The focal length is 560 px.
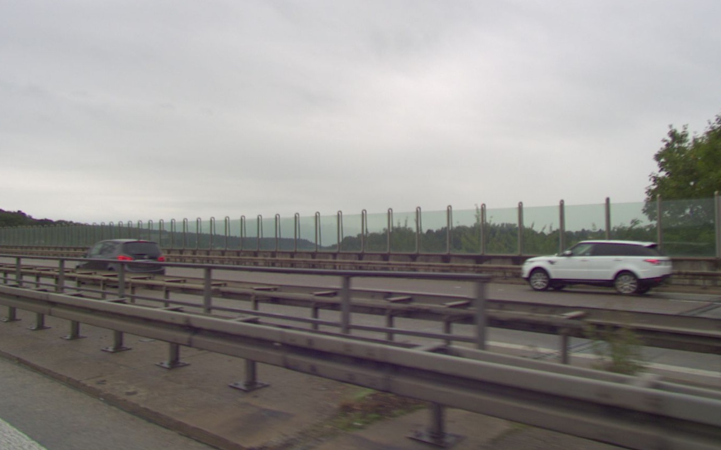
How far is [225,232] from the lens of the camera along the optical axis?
1664 inches

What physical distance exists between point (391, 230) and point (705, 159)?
15569mm

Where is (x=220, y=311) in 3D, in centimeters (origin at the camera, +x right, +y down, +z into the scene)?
(-318, 190, 1255)

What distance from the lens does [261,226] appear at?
39.8 meters

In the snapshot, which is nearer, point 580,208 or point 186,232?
point 580,208

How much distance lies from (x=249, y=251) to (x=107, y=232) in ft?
74.6

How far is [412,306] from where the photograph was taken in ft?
46.6

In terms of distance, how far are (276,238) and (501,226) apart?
55.5 feet

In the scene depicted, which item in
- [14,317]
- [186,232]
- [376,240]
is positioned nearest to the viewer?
[14,317]

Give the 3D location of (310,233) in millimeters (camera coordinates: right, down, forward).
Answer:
(-3202, 563, 35926)

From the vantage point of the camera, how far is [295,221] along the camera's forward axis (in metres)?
37.0

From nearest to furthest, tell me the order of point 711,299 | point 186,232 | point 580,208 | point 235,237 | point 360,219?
point 711,299 → point 580,208 → point 360,219 → point 235,237 → point 186,232

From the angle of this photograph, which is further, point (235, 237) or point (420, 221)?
point (235, 237)

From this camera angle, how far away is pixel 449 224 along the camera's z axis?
29.0 metres

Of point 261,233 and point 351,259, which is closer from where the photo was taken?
point 351,259

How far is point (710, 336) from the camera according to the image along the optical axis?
16.4m

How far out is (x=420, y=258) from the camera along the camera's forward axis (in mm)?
30068

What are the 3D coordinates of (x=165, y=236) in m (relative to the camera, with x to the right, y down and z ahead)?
(-16.77, 0.95, 47.71)

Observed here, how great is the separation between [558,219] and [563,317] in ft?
47.1

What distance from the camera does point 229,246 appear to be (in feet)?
140

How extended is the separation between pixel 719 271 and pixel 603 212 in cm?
765

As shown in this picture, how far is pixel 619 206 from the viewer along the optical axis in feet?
76.6

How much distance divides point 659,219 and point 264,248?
24682mm
